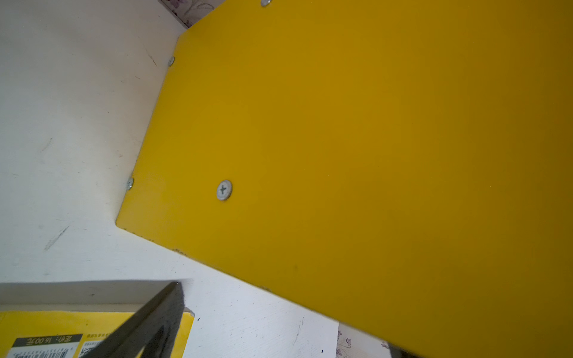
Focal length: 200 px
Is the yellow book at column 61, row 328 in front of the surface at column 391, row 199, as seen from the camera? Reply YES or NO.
NO
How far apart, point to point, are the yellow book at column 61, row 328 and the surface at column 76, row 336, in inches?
0.5 inches
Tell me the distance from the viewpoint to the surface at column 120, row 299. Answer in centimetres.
18.6 centimetres
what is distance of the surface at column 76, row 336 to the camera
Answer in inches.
5.9 inches
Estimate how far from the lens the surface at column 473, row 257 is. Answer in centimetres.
5.0 centimetres
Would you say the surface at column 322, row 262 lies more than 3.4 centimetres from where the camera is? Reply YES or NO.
YES
